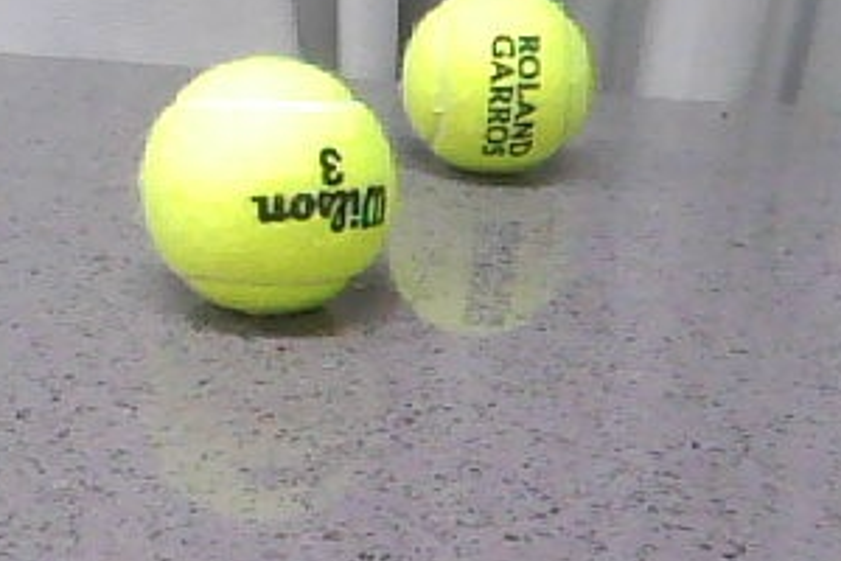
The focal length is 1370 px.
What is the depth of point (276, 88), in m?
0.352
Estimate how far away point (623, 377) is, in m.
0.358
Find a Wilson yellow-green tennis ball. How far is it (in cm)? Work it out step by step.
Position in the image: (270, 175)
Opposite edges: (178, 97), (355, 273)
Span in pixels = √((355 − 178)² + (273 − 97)²) = 250 px
Real span ≈ 6.4 cm
Distance from the camera = focal length × real span ÷ span in pixels = 1370 × 6.4 ÷ 250 = 35.1 cm
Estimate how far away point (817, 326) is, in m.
0.397
